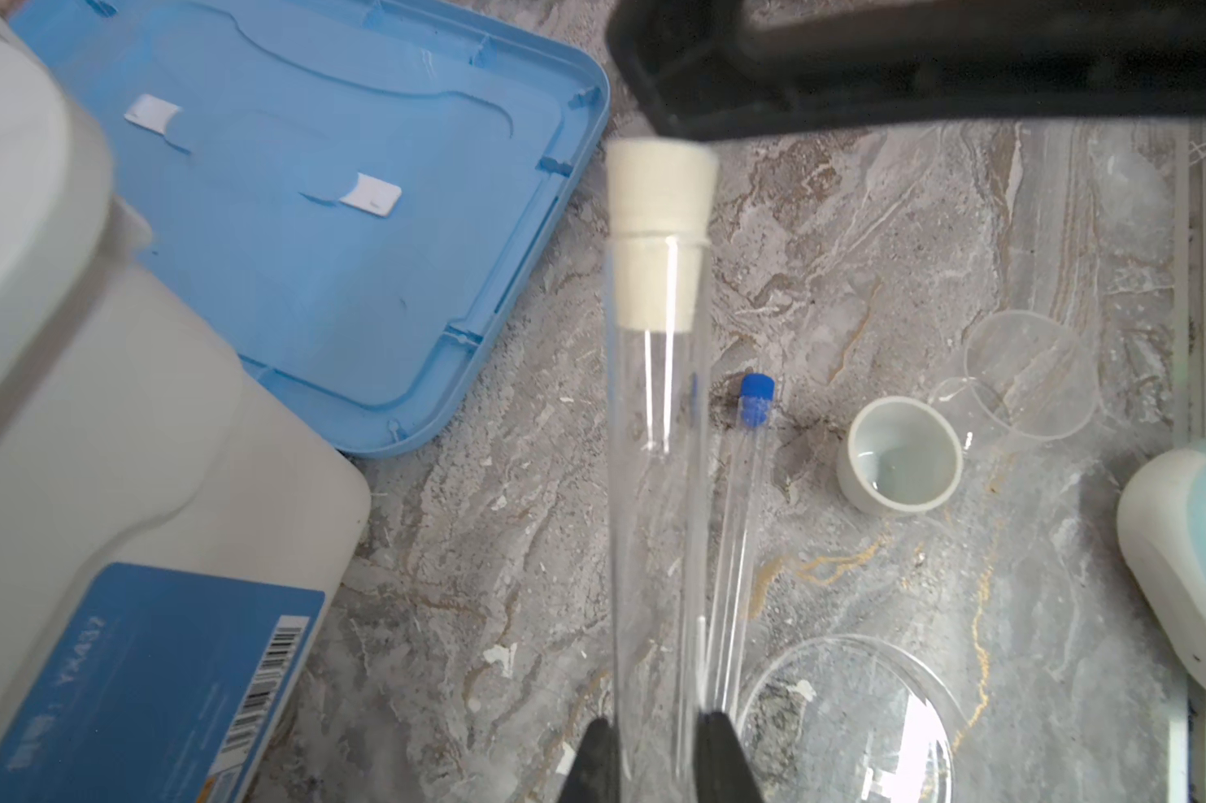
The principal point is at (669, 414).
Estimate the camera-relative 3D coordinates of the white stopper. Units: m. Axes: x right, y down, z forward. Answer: 0.000, -0.033, 0.072
